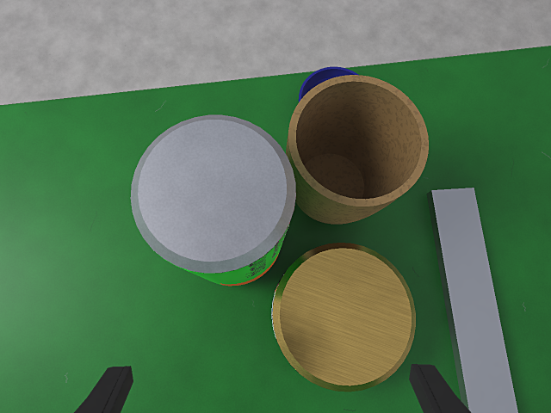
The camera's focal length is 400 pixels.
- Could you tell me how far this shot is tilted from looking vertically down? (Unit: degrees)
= 14
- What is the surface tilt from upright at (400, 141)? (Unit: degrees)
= 2
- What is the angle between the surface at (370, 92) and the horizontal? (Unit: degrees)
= 90
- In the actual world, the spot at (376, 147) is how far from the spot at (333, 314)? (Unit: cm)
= 10.7
